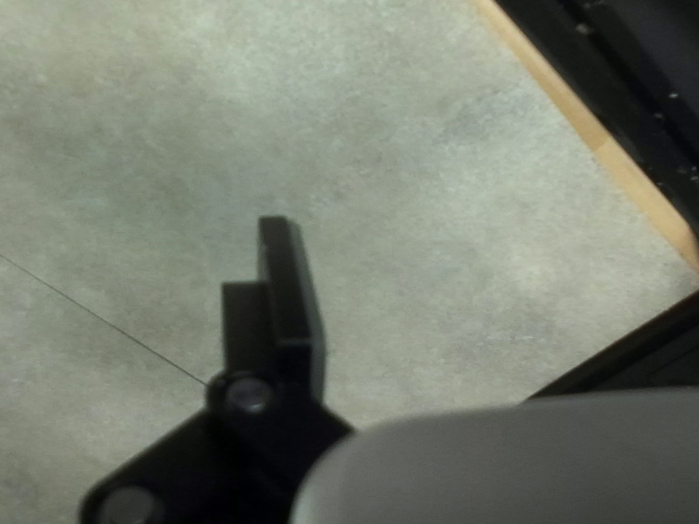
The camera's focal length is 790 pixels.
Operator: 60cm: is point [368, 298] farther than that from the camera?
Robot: no
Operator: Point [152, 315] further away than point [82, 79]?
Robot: yes
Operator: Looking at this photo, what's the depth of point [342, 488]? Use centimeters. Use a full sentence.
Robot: The depth of point [342, 488] is 7.7cm.
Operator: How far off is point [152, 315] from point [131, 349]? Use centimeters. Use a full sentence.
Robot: distance from point [131, 349] to point [152, 315] is roughly 1.9cm
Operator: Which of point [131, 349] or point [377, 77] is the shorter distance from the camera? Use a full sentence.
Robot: From the camera's viewpoint, the closer of point [131, 349] and point [377, 77] is point [377, 77].
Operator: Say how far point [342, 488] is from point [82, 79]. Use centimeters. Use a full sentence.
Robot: The distance separating point [342, 488] and point [82, 79] is roughly 18.2cm.
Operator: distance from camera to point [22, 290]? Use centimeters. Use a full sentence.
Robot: The camera sees point [22, 290] at a depth of 26.6cm.
